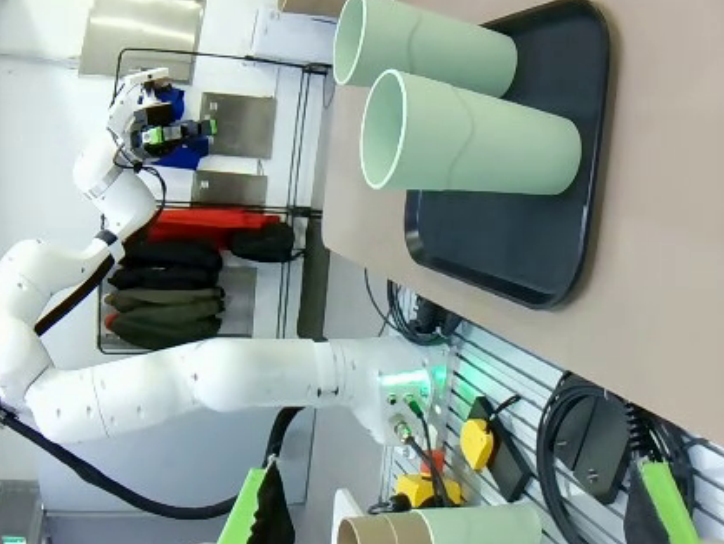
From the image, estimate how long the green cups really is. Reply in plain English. I'd guess 6.8 inches.
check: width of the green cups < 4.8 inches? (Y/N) Y
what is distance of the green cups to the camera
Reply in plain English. Close to 17.1 inches.
